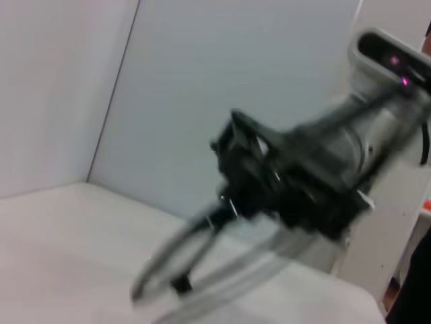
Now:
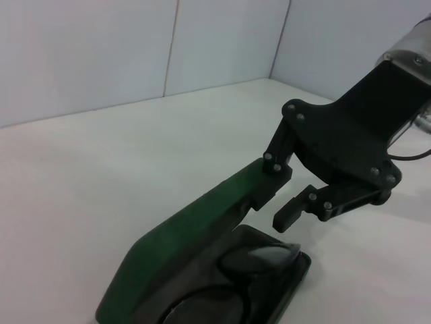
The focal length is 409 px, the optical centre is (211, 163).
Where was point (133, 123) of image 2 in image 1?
out of view
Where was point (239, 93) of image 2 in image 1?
[41, 205]
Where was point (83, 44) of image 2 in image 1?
out of view
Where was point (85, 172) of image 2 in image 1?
out of view
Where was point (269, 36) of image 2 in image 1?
[84, 137]
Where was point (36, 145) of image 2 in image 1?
out of view
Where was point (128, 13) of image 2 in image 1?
out of view
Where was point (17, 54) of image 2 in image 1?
out of view
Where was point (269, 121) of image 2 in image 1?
[73, 246]
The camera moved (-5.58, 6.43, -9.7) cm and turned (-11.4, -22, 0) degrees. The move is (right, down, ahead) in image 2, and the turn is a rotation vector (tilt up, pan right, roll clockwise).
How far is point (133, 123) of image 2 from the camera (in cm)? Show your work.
In image 1: out of view, so can't triangulate
Depth by eye ≈ 52.9 cm
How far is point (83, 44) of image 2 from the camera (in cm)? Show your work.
In image 1: out of view, so can't triangulate
Depth by eye ≈ 47.6 cm
